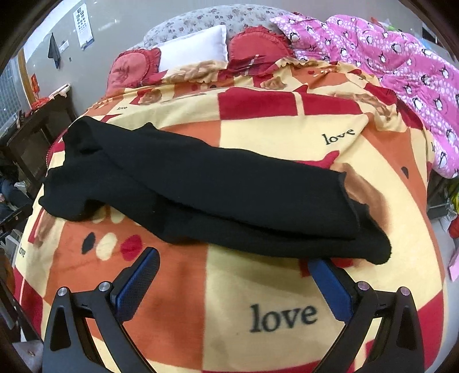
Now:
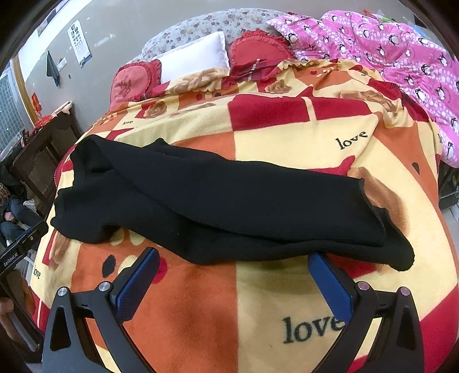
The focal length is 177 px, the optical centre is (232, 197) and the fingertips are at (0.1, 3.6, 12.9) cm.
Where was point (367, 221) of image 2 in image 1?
[344, 213]
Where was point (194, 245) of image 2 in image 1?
[170, 225]
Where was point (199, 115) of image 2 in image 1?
[188, 103]
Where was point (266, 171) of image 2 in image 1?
[247, 159]
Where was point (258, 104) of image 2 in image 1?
[248, 96]
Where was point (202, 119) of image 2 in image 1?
[192, 106]
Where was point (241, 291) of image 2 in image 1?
[210, 273]
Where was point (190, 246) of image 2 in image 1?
[166, 226]
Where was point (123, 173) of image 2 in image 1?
[110, 155]
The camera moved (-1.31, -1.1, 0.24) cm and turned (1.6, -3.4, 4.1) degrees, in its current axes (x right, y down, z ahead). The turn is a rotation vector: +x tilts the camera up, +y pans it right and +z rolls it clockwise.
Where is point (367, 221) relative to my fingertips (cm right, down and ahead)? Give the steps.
In image 1: (344, 213)
Lens distortion: too large to triangulate
Depth ~ 11.3 cm
Right of the camera ~ 11.1 cm
Down from the camera ~ 2.0 cm
Offset = (right, down, depth) - fingertips = (11.1, 2.0, 11.3) - (0.1, 3.6, 12.9) = (11.0, -1.6, -1.6) cm
If I closed now, would that point be between the fingertips? no
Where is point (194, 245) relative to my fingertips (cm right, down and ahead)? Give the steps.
In image 1: (170, 225)
Lens distortion: too large to triangulate
Depth ~ 16.0 cm
Right of the camera ~ -3.6 cm
Down from the camera ~ 4.6 cm
Offset = (right, down, depth) - fingertips = (-3.6, 4.6, 16.0) - (0.1, 3.6, 12.9) = (-3.7, 1.0, 3.1) cm
If I closed now, would that point be between the fingertips? no
